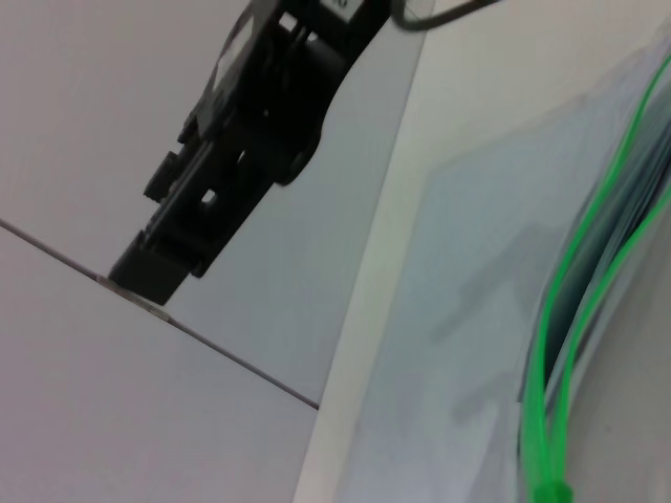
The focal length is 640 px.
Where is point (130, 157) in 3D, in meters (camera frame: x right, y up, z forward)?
(-0.116, 0.057, 0.377)

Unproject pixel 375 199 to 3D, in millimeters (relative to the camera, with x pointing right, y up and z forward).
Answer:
(38, 44, 512)

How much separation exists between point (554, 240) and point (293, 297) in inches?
7.29

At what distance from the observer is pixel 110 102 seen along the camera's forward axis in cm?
37.7

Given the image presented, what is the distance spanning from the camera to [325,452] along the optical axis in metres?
0.387

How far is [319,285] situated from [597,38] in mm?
231

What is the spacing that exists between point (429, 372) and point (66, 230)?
0.207m

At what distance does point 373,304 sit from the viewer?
16.93 inches

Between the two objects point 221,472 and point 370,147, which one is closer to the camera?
point 221,472

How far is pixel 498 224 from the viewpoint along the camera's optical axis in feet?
1.145

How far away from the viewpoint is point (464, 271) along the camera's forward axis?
354mm

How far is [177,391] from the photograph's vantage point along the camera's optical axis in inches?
14.29

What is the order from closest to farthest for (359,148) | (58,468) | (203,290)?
1. (58,468)
2. (203,290)
3. (359,148)

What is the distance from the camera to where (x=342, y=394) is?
1.328ft

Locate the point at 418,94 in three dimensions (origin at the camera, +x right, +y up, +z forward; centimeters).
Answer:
(7.8, 13.7, 55.0)

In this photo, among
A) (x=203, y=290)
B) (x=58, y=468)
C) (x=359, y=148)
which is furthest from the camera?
(x=359, y=148)

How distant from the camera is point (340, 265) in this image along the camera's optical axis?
0.468m

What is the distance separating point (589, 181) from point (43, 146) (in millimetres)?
281

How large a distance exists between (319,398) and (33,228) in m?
0.204

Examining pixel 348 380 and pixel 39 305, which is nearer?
pixel 39 305

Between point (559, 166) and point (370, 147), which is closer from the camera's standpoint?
point (559, 166)

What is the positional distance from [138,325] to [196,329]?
0.036 metres

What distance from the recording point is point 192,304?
15.01 inches
